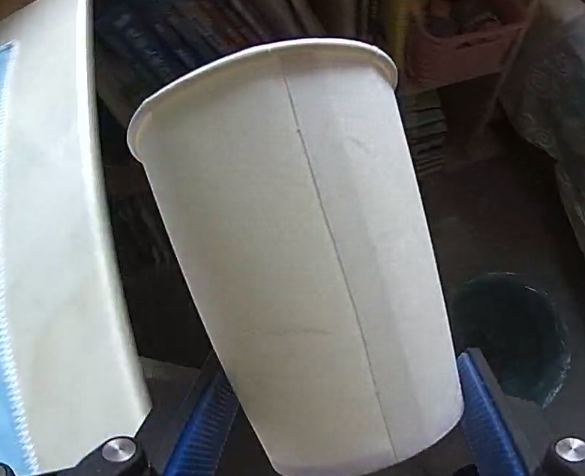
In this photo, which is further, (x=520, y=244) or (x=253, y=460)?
(x=520, y=244)

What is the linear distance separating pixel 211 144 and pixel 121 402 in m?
0.161

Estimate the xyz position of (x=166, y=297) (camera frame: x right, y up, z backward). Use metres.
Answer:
(-0.281, -0.129, -0.992)

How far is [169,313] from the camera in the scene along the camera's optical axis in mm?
979

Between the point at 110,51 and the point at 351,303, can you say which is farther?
the point at 110,51

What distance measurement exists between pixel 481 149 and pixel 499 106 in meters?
0.115

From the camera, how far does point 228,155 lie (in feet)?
0.273

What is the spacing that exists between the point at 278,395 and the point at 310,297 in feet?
0.071

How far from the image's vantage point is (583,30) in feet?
1.965

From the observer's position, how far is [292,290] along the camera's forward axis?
8.4 cm

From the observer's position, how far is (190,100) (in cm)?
8.4

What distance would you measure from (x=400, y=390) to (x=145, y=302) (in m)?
0.976

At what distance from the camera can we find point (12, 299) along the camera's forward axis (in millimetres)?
220

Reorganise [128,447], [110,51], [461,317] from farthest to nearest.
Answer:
[461,317] > [110,51] > [128,447]

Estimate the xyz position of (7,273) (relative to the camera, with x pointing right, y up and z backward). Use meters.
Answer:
(-0.162, -0.018, -0.225)

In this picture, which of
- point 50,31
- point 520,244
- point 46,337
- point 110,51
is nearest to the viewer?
point 46,337

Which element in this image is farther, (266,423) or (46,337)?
(46,337)

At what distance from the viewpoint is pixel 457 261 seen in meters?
0.963

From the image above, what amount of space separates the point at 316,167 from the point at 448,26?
0.670m

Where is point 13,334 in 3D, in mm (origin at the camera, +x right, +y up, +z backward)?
(-152, -50, -213)

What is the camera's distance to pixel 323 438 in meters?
0.086

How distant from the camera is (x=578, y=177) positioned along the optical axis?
0.731m
